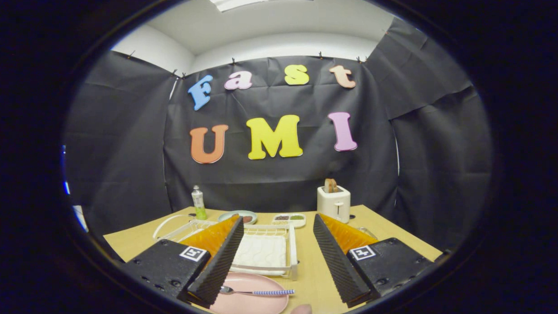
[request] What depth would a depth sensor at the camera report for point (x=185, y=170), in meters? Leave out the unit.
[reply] 0.873
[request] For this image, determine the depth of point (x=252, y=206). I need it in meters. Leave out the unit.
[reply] 0.841
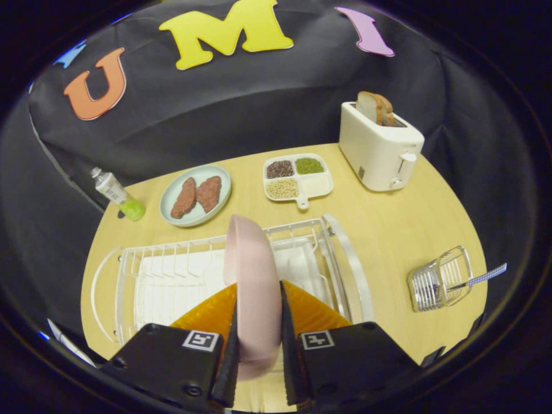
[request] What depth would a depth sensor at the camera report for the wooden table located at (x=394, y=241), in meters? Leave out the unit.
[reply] 0.307
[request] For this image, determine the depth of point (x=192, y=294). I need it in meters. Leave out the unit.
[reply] 0.293
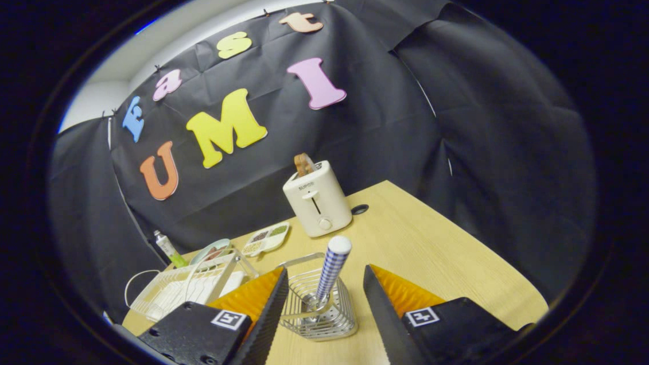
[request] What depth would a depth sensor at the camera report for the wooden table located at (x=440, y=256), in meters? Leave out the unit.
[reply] 0.199
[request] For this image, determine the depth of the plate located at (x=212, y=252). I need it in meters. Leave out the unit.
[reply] 0.569
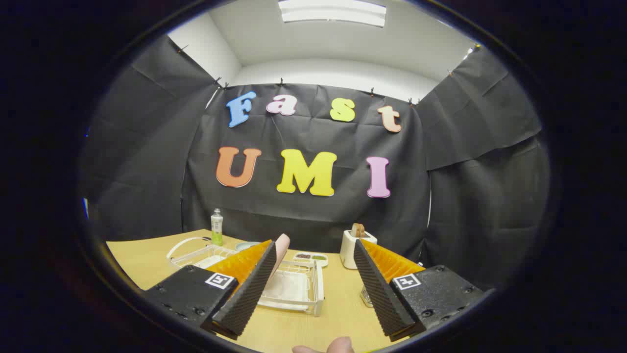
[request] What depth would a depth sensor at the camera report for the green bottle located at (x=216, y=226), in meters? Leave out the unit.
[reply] 0.574
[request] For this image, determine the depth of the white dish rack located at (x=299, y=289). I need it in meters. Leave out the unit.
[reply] 0.343
